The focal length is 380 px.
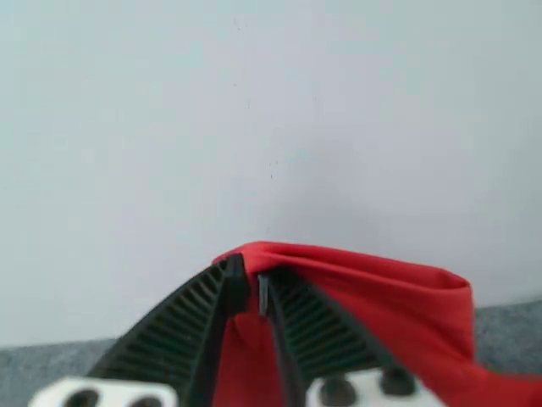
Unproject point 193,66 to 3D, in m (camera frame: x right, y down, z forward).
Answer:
(-0.050, -0.091, 0.253)

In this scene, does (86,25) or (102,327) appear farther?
(102,327)

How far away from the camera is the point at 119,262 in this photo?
337 mm

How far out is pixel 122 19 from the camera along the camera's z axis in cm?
23.8

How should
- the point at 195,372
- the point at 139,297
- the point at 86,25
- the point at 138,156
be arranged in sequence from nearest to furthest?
1. the point at 195,372
2. the point at 86,25
3. the point at 138,156
4. the point at 139,297

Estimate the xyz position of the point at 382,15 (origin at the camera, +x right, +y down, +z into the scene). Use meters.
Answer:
(0.071, -0.119, 0.242)

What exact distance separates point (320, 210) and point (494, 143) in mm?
140

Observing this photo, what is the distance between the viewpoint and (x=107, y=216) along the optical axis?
31.0 cm

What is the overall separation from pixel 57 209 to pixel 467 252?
0.356 metres

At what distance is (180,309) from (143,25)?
0.205m

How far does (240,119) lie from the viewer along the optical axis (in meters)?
0.270

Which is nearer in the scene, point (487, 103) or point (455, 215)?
point (487, 103)

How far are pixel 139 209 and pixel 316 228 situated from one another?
14.7 cm

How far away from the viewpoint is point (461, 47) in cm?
25.4

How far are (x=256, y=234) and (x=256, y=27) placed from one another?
162mm

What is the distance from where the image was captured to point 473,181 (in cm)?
31.0

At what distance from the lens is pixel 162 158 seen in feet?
0.933

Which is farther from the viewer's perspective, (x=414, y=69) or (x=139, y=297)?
(x=139, y=297)

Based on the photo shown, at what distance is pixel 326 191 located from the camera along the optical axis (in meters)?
0.307

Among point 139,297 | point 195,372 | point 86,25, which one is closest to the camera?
point 195,372

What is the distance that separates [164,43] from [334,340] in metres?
0.221

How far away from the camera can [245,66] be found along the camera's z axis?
0.254m

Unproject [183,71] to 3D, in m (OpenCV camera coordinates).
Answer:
(-0.057, -0.088, 0.254)
